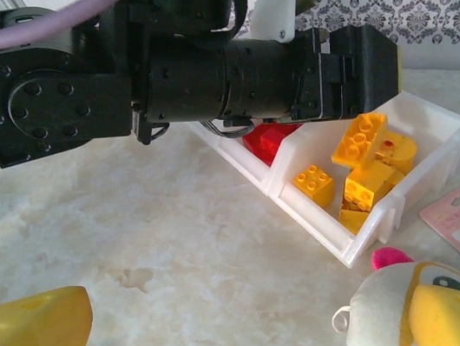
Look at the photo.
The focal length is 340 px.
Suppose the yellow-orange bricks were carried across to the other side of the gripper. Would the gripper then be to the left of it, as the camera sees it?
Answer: No
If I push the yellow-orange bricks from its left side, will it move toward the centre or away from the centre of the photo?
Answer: Away from the centre
